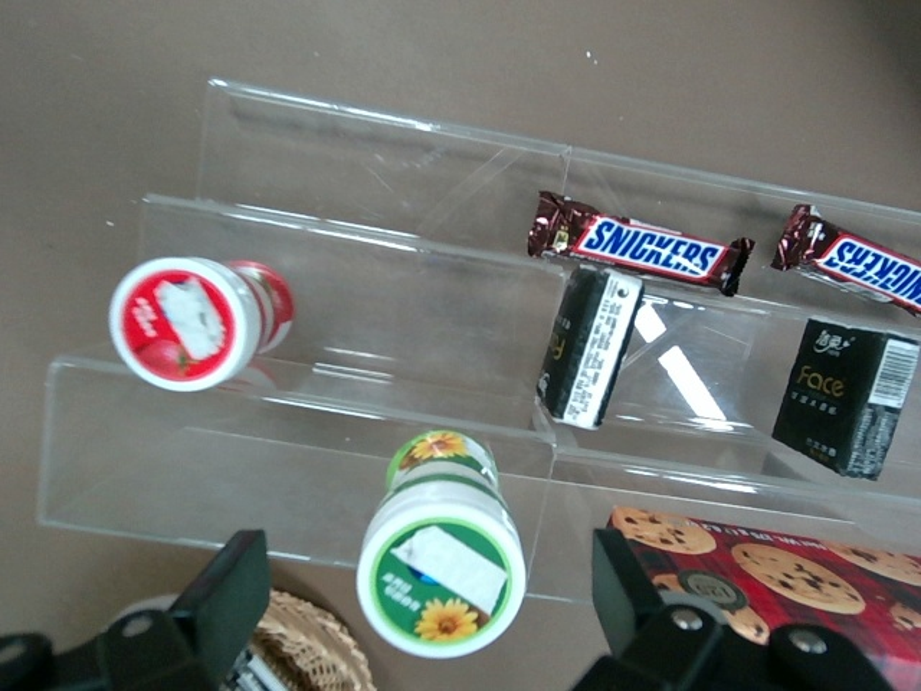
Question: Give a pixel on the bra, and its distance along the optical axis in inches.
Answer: not in view

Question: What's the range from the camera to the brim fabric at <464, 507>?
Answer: can't see any brim fabric

